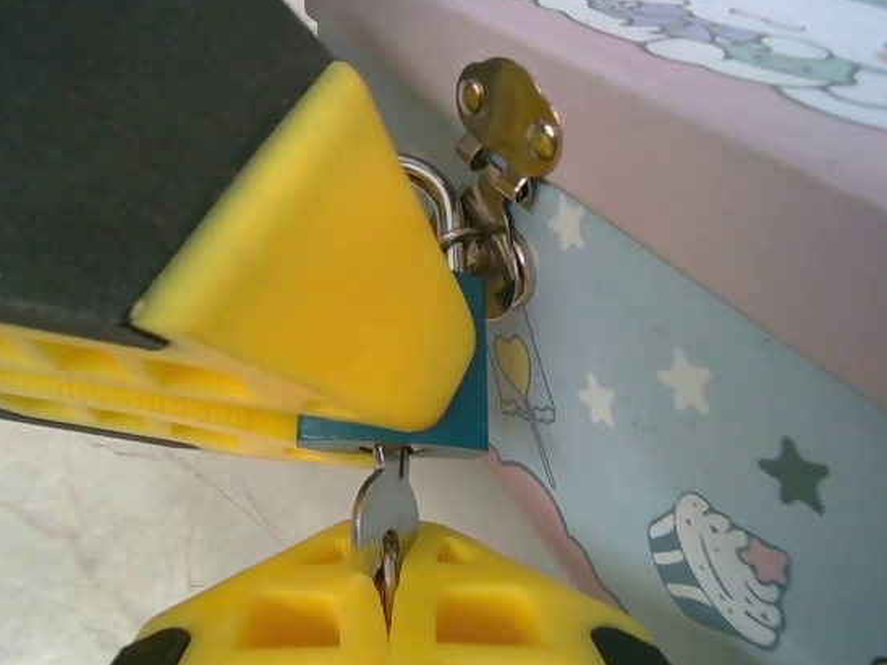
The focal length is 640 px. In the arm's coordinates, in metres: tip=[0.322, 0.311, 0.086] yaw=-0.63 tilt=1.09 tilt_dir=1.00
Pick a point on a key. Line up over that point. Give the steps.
Key: at (386, 510)
Going straight down, the gripper lands at: (387, 560)
Gap right in the image ≈ 0.002 m
Gap up in the image ≈ 0.003 m
Image right, in the arm's axes = (cos(yaw), sin(yaw)) = (cos(-0.63), sin(-0.63)) = (0.808, -0.589)
Image up, in the arm's axes = (-sin(yaw), cos(yaw)) = (0.589, 0.808)
Move = gap right · image right + gap up · image up = 0.002 · (0.808, -0.589) + 0.003 · (0.589, 0.808) = (0.003, 0.001) m
Target = tip + move = (0.322, 0.311) + (0.003, 0.001) = (0.325, 0.312) m
Distance to move = √(0.003² + 0.001²) = 0.003 m
Lined up already (within 0.02 m)? 0.003 < 0.02, so yes
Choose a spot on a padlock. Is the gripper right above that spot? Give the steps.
Padlock: at (468, 402)
Going straight down, the gripper lands at: (387, 560)
Gap right in the image ≈ 0.014 m
Gap up in the image ≈ 0.014 m
Image right, in the arm's axes = (cos(yaw), sin(yaw)) = (cos(-0.63), sin(-0.63)) = (0.808, -0.589)
Image up, in the arm's axes = (-sin(yaw), cos(yaw)) = (0.589, 0.808)
Move = gap right · image right + gap up · image up = 0.014 · (0.808, -0.589) + 0.014 · (0.589, 0.808) = (0.020, 0.003) m
Target = tip + move = (0.322, 0.311) + (0.020, 0.003) = (0.342, 0.314) m
Distance to move = √(0.020² + 0.003²) = 0.02022 m
Lined up (within 0.02 m)? 0.02022 ≥ 0.02, so no
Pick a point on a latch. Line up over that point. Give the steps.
Latch: at (512, 115)
Going straight down, the gripper lands at: (387, 560)
Gap right in the image ≈ 0.022 m
Gap up in the image ≈ 0.047 m
Image right, in the arm's axes = (cos(yaw), sin(yaw)) = (cos(-0.63), sin(-0.63)) = (0.808, -0.589)
Image up, in the arm's axes = (-sin(yaw), cos(yaw)) = (0.589, 0.808)
Move = gap right · image right + gap up · image up = 0.022 · (0.808, -0.589) + 0.047 · (0.589, 0.808) = (0.045, 0.025) m
Target = tip + move = (0.322, 0.311) + (0.045, 0.025) = (0.367, 0.336) m
Distance to move = √(0.045² + 0.025²) = 0.051 m
Lined up already (within 0.02 m)? 0.051 ≥ 0.02, so no
